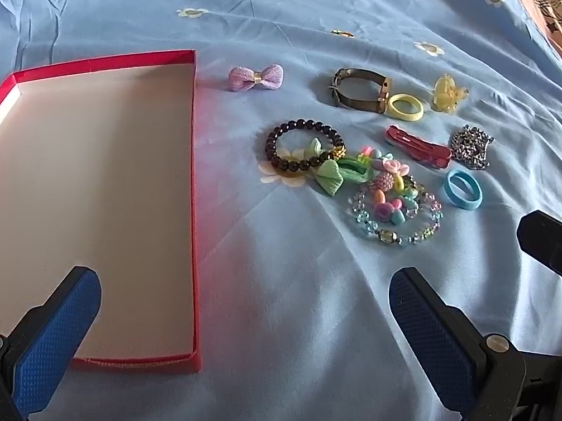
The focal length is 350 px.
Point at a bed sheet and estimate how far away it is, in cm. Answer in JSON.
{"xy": [287, 415], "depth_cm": 12.1}
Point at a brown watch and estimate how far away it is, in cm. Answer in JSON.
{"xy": [371, 105], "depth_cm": 29.5}
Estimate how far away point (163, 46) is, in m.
0.36
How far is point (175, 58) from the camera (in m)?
0.33
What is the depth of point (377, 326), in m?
0.15
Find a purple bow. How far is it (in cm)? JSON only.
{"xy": [241, 77], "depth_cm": 29.9}
